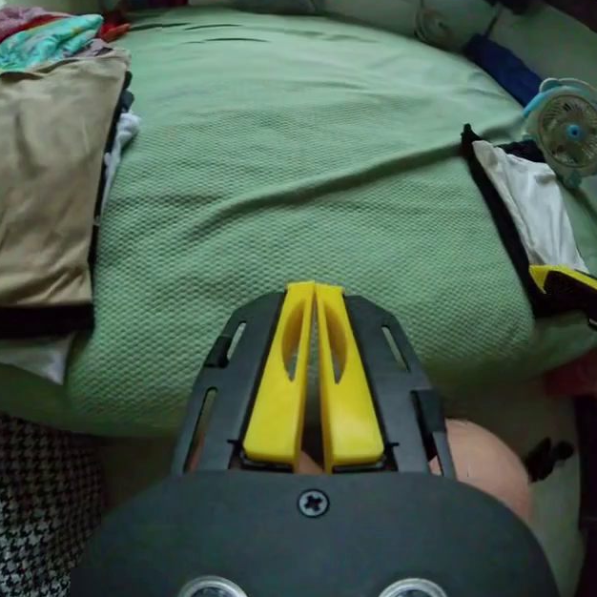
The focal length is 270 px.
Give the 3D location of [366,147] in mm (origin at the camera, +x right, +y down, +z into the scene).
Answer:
(108, -246, 385)

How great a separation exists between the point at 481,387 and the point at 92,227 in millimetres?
554

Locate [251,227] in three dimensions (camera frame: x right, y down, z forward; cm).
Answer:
(-5.6, -8.4, 30.7)

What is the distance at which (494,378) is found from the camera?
322mm

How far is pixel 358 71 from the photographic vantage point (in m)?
0.536

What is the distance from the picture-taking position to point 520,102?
78.4 centimetres

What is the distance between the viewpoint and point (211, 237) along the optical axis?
0.297m

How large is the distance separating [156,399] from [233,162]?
0.305 metres

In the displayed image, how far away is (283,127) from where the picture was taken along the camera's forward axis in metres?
0.378

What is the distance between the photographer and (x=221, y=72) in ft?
1.459

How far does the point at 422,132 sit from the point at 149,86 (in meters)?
0.584

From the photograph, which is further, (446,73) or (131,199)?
(446,73)

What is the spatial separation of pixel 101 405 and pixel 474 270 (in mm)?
504

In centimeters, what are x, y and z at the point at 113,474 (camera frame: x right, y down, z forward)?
(-52.2, 47.9, 54.0)

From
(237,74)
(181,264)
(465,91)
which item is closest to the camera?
(181,264)

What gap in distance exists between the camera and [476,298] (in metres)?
0.309

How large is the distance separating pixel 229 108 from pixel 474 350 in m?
0.531

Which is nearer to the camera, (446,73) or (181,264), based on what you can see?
(181,264)

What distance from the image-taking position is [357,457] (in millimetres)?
61

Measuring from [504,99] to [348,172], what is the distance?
3.624 ft

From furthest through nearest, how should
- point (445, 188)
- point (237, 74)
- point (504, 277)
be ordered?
point (237, 74), point (445, 188), point (504, 277)

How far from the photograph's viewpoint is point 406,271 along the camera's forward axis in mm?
312

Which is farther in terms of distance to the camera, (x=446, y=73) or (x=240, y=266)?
(x=446, y=73)
